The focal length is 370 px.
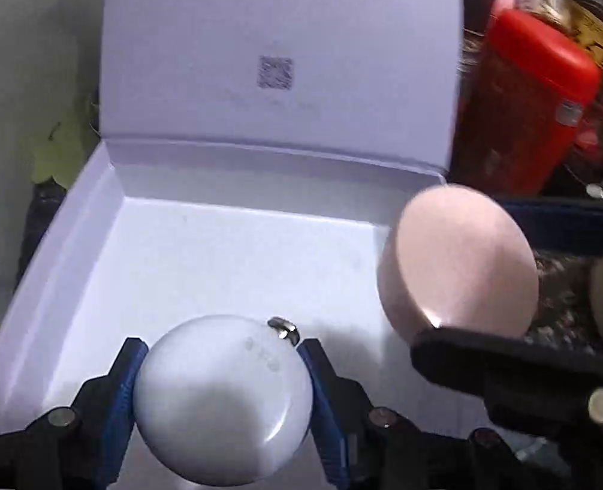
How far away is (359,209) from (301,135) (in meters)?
0.068

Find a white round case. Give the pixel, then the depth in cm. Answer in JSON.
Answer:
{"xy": [223, 400], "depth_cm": 8.4}

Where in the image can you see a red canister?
(529, 109)

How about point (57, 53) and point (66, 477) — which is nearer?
point (66, 477)

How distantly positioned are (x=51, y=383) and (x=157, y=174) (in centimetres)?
15.3

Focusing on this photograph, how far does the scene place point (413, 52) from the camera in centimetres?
19.4

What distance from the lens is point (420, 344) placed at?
82 mm

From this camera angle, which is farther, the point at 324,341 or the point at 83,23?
the point at 83,23

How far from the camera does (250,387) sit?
88 mm

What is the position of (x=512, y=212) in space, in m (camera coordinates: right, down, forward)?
(0.070, -0.010, 0.107)

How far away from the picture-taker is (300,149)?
0.218m

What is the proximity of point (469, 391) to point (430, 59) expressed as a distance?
191 mm

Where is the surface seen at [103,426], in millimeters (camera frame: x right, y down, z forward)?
(-43, 42, 67)

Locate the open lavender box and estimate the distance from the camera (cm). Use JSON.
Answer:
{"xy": [235, 247], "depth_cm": 23.8}

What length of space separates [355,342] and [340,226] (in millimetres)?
85

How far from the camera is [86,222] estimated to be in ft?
0.650

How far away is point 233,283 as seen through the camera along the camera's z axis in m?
0.222

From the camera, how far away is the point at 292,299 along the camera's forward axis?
8.71 inches

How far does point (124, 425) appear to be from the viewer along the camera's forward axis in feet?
0.257

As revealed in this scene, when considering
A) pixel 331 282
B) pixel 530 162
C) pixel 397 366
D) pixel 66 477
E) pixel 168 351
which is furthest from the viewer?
pixel 530 162
